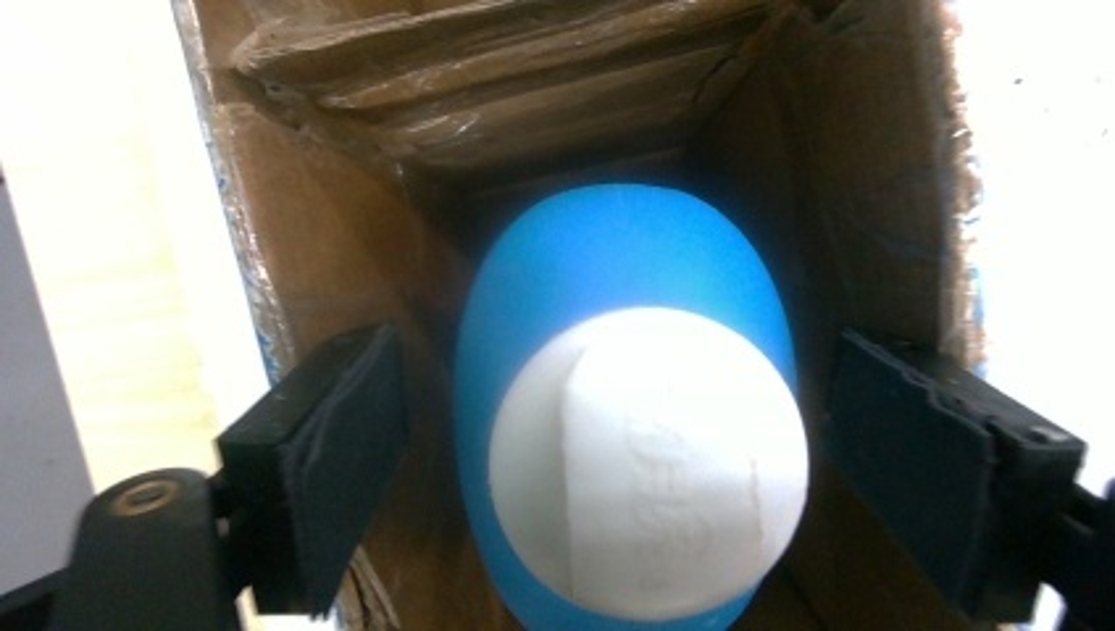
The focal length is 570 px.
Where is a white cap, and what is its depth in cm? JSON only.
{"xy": [648, 466], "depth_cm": 5.0}
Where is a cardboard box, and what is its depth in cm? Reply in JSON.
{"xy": [771, 106], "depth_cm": 12.9}
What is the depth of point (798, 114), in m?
0.12
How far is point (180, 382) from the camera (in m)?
0.28
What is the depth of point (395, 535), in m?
0.09
